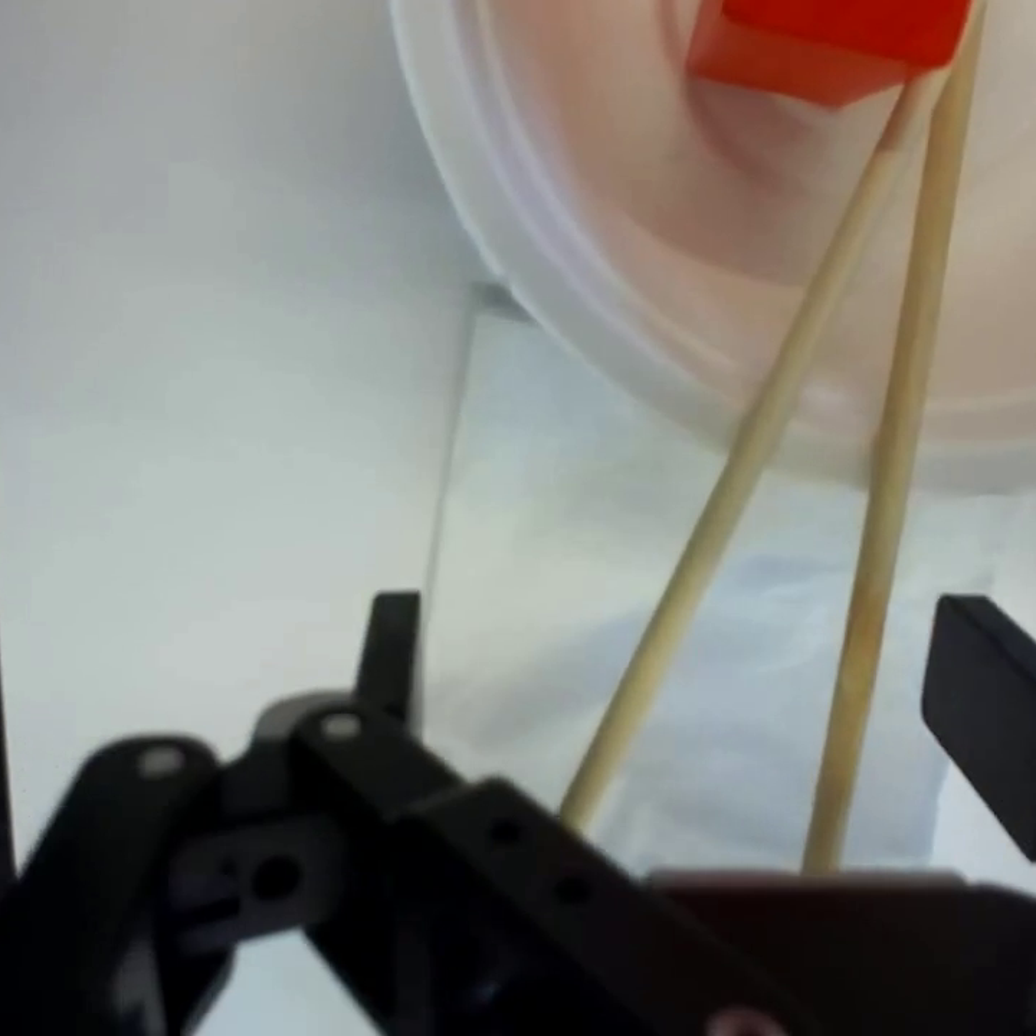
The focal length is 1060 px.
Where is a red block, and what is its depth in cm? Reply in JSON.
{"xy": [822, 52], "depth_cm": 15.4}
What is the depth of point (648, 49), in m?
0.188
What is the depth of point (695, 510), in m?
0.216
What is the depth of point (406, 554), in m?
0.224
